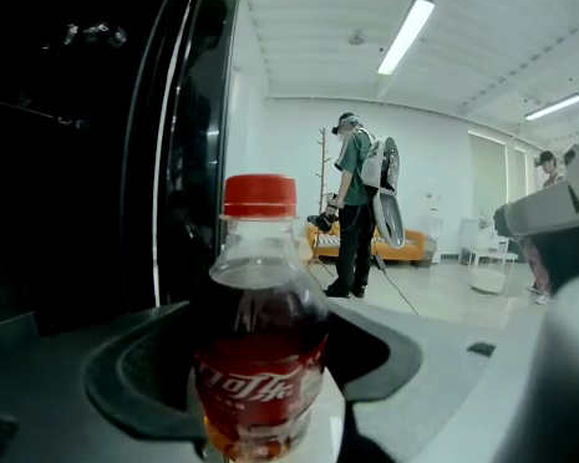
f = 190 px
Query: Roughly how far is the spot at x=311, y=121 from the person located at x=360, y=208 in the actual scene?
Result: As the crow flies, the spot at x=311, y=121 to the person located at x=360, y=208 is 2.13 meters.
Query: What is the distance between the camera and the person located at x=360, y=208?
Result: The z-distance from the camera to the person located at x=360, y=208 is 1.49 meters.
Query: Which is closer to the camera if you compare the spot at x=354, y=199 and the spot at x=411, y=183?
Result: For the spot at x=354, y=199 versus the spot at x=411, y=183, closer to the camera is the spot at x=354, y=199.
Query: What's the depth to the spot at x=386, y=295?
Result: From the viewpoint of this photo, the spot at x=386, y=295 is 1.75 meters away.
